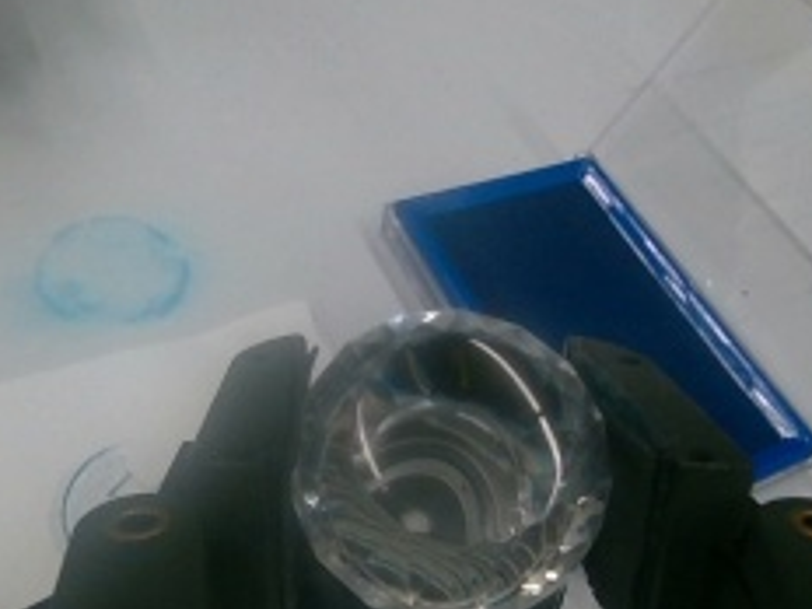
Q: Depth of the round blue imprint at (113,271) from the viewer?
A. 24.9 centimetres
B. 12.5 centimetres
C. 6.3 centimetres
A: A
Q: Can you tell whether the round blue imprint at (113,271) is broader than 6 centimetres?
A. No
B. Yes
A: A
